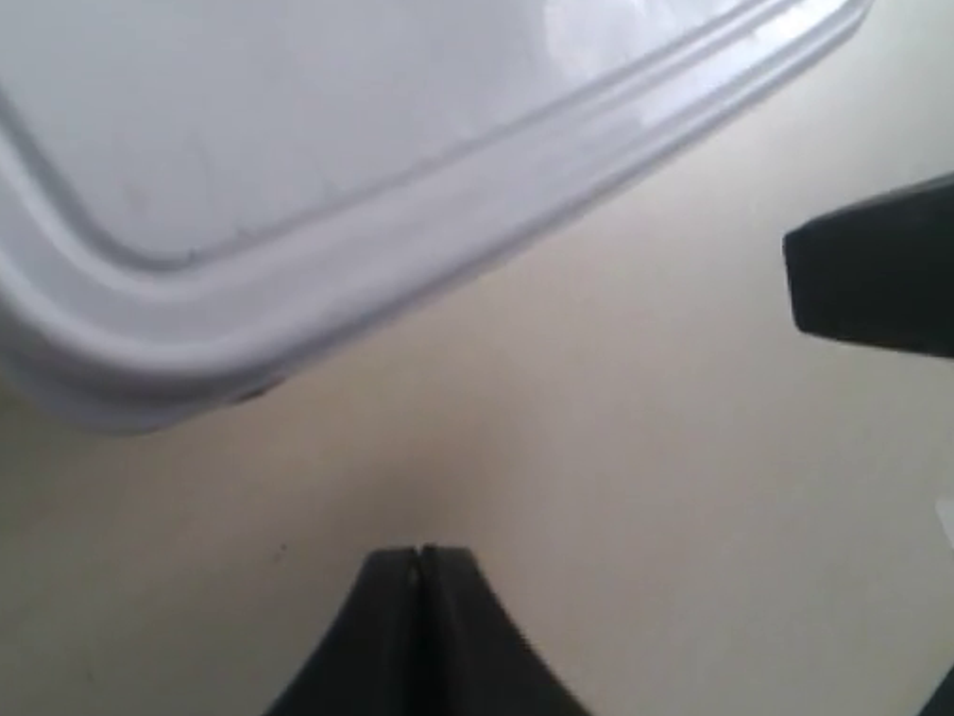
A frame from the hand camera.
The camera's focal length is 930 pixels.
Depth reading at the white container at (163, 174)? Reply in plain English.
Answer: It's 10.4 centimetres away.
To get the tool pointing straight at the white container at (163, 174), which way do I go and by how much? Reply in plain English.
Answer: Approximately 2.9 centimetres left and 5.6 centimetres up.
